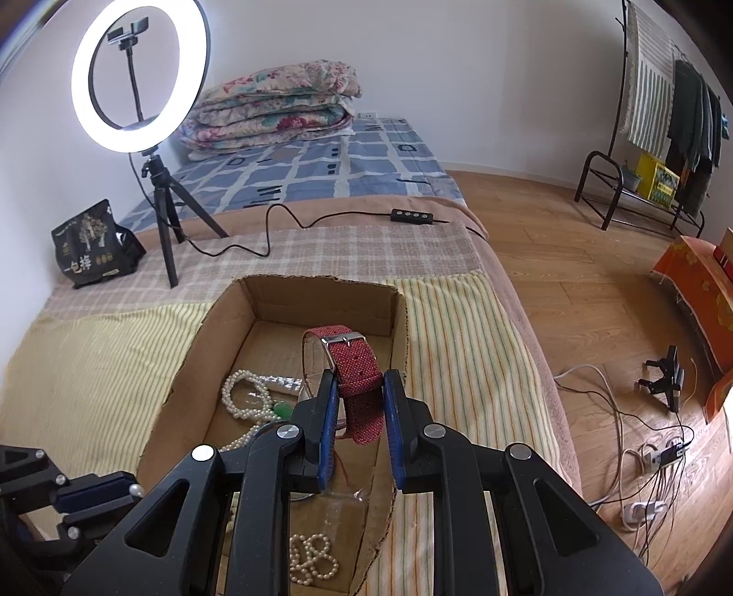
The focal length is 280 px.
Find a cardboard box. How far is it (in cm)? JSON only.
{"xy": [253, 329], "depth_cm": 28.9}
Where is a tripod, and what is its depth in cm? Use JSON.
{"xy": [164, 183], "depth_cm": 31.6}
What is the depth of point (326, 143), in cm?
86.8
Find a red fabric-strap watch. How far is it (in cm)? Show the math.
Pixel: (352, 359)
Opposite edges: (331, 325), (379, 436)
Size in the image = √((379 - 331)² + (436 - 325)²) = 121 px
True size ≈ 5.5 cm
Depth = focal length · true size / size in the image = 280 · 5.5 / 121 = 12.7 cm
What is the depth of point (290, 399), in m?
0.235
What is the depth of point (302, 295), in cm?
26.6
